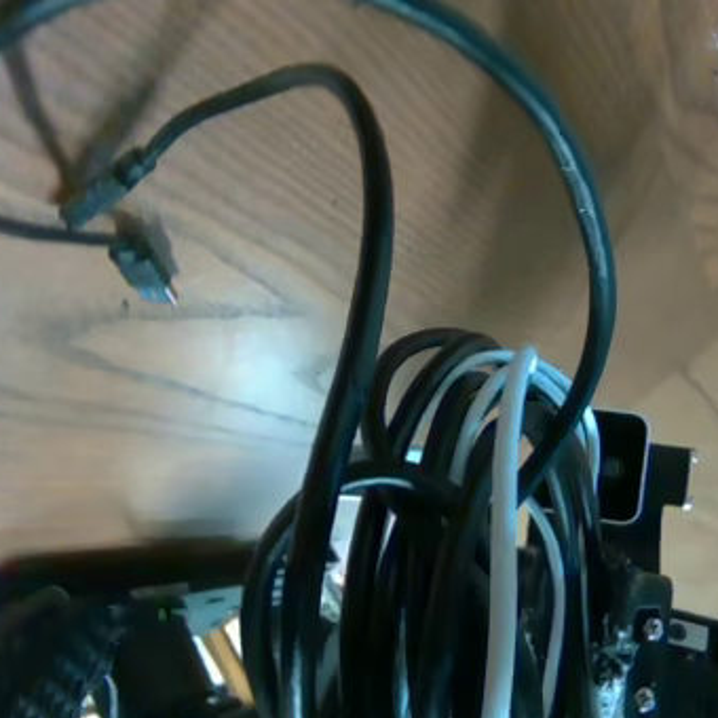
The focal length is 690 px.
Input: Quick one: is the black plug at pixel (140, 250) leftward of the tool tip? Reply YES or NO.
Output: YES
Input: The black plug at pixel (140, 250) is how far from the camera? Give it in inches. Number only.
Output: 9.1
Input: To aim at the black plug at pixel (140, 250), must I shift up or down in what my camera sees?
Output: up
